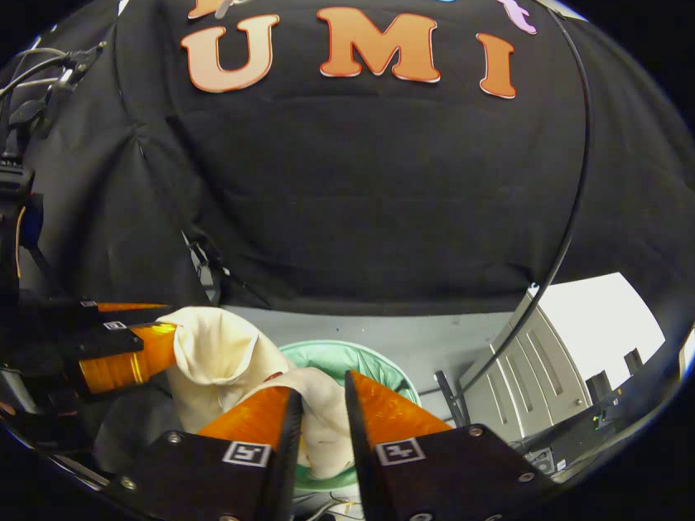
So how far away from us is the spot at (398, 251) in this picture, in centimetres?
86.4
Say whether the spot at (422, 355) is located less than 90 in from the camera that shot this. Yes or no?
yes
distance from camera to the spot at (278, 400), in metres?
0.112
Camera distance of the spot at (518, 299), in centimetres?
119.7
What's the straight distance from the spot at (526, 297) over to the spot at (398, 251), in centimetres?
44.5
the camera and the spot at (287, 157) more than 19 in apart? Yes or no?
yes
